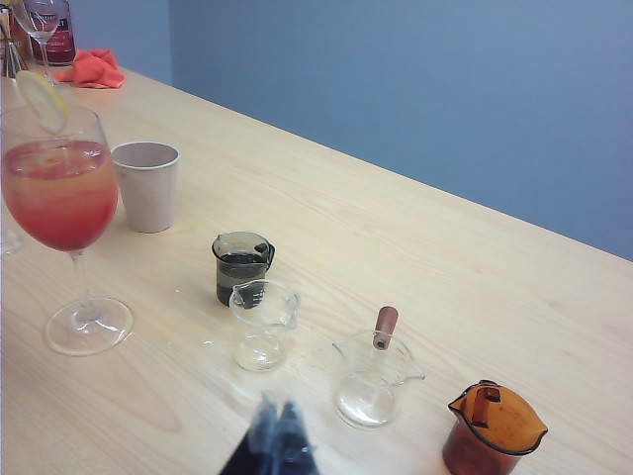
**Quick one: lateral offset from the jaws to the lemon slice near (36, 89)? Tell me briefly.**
Estimate: 8.1 in to the left.

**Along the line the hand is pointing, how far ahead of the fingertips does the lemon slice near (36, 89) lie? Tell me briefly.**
The lemon slice near (36, 89): 10.6 in.

